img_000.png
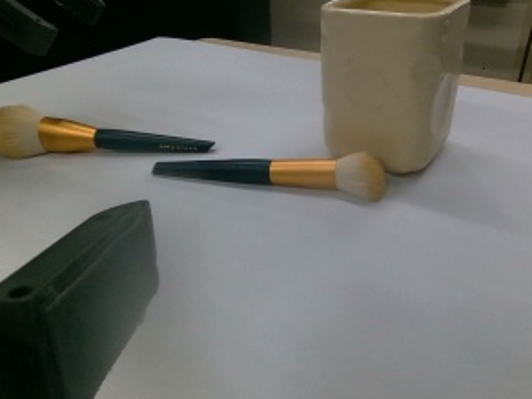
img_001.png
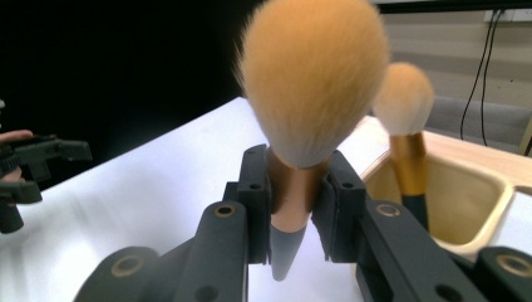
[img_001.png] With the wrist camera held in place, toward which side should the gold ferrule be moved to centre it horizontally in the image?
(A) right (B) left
B

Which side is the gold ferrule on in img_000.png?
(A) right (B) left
B

